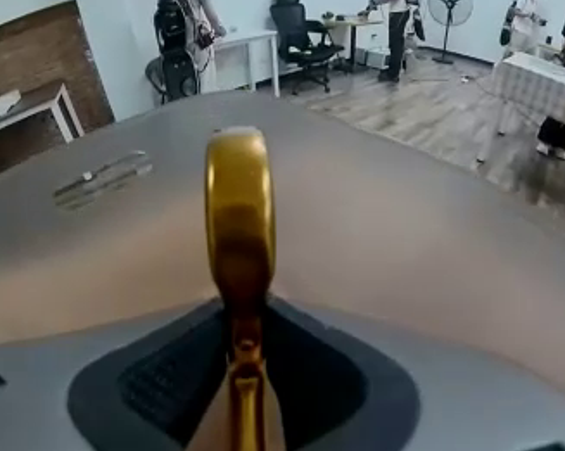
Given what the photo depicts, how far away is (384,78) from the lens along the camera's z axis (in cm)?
308.9

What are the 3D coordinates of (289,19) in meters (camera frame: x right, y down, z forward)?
(0.147, -2.371, 2.457)

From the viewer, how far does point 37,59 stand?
1.396 metres

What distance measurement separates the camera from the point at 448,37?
3.803 meters

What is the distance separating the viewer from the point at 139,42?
1854 mm

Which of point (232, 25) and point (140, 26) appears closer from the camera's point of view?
point (140, 26)

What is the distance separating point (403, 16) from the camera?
8.135 ft

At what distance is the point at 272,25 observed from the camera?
2.545m

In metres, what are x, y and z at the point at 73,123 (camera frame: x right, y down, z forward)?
(-2.033, -0.927, 1.914)

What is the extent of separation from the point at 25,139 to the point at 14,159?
0.800ft

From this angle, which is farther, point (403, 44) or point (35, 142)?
point (403, 44)

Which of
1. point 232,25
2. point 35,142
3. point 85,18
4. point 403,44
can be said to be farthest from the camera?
point 403,44

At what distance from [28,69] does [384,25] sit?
4769 millimetres

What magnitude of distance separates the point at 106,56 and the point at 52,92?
2.052 feet

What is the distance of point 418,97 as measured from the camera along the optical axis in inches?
102.49

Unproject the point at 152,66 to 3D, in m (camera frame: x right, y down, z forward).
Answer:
(-1.250, -1.524, 2.022)

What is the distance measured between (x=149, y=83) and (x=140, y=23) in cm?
60.8

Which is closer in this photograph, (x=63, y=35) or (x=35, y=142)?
(x=63, y=35)

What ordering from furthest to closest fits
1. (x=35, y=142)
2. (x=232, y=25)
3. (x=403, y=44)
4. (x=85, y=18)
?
(x=403, y=44) > (x=232, y=25) > (x=35, y=142) > (x=85, y=18)

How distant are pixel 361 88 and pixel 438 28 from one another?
2847 millimetres

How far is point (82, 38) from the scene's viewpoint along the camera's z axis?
5.056 feet

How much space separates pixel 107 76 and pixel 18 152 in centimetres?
118.4

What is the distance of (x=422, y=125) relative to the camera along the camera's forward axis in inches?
85.14
